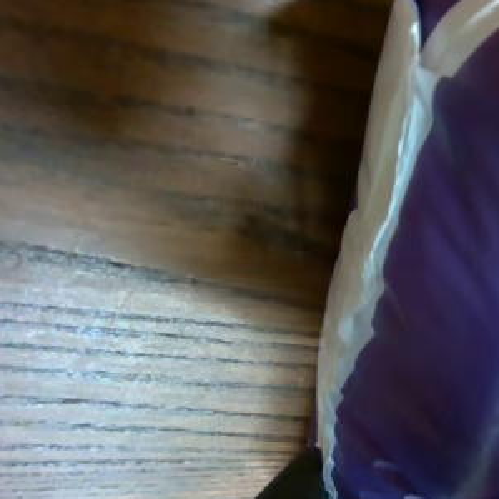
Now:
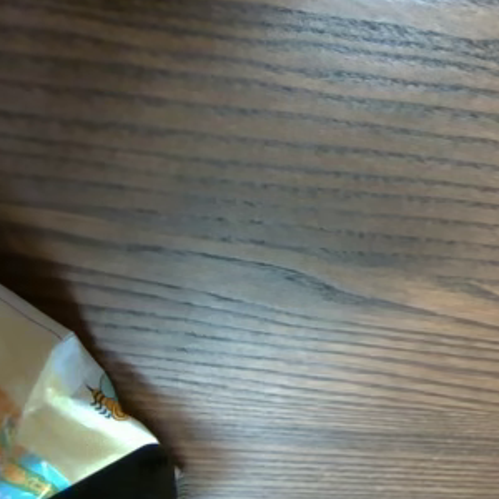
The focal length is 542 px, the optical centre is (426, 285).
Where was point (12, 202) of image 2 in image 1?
out of view
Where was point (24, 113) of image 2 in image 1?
out of view
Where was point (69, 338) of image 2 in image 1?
out of view
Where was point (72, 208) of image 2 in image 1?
out of view
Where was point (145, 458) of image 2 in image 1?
on the gripper
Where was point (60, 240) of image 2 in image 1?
out of view
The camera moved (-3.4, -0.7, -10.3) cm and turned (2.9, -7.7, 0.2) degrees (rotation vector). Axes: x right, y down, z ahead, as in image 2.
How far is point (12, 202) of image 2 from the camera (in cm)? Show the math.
Match in image 1: out of view, so can't triangulate
Depth by eye ≈ 14.6 cm
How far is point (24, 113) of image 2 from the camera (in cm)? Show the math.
Match in image 1: out of view, so can't triangulate
Depth by eye ≈ 13.7 cm
